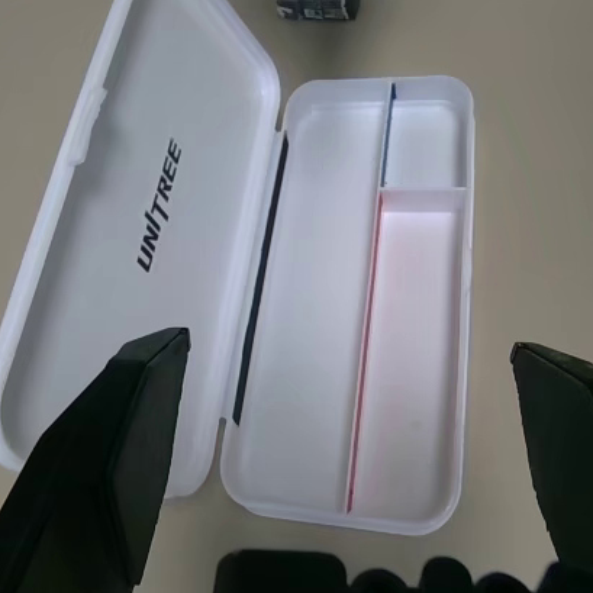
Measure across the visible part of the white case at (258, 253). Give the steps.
True span ≈ 15.7 cm
Edge pixels: (40, 214), (469, 292)
Span in pixels = √((469 − 40)² + (292 − 214)²) = 436 px
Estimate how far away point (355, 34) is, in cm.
30.0
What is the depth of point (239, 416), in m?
0.23
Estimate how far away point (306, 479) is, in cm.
21.2
